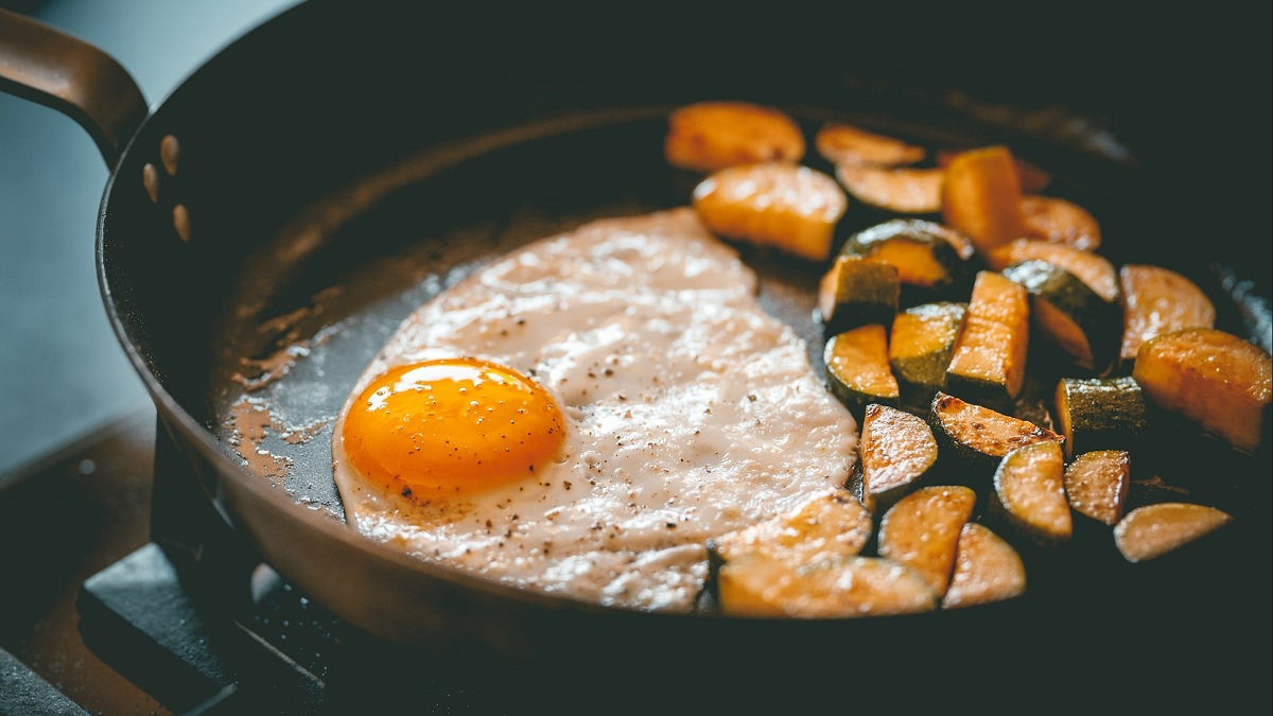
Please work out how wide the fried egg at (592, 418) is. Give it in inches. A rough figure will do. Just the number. 4
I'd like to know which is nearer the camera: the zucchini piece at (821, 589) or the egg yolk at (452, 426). zucchini piece
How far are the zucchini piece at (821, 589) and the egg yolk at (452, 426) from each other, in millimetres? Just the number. 79
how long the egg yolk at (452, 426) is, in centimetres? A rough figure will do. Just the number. 4
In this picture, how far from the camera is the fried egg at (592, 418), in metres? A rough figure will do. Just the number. 0.28
